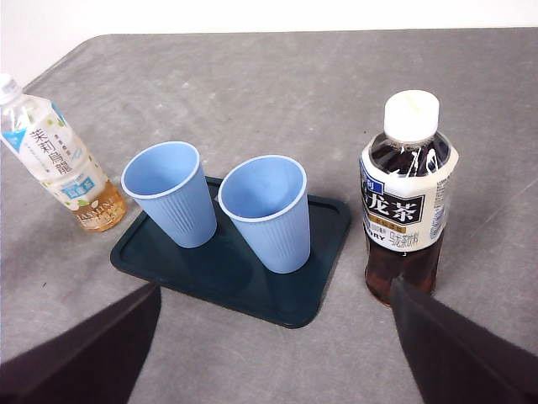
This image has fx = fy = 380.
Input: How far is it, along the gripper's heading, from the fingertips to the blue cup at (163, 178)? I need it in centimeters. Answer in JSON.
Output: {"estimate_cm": 30.5}
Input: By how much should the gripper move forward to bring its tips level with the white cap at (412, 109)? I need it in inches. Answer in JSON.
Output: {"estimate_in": 4.9}
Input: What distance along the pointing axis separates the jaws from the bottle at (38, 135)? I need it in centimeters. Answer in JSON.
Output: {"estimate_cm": 27.5}
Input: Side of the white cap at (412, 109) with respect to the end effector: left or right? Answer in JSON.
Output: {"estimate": "right"}
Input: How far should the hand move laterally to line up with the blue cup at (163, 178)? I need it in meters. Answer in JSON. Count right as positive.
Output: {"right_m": -0.127}
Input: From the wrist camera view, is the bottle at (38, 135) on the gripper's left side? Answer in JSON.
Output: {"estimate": true}
